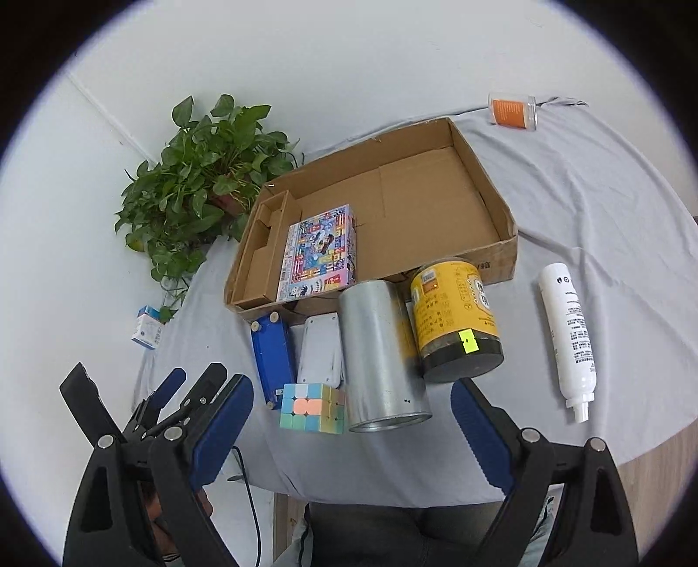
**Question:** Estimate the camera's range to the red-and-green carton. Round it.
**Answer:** I don't see the red-and-green carton anywhere in the frame.

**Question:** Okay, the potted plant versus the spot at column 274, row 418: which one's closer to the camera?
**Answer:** the spot at column 274, row 418

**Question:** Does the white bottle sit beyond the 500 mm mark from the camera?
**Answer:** no

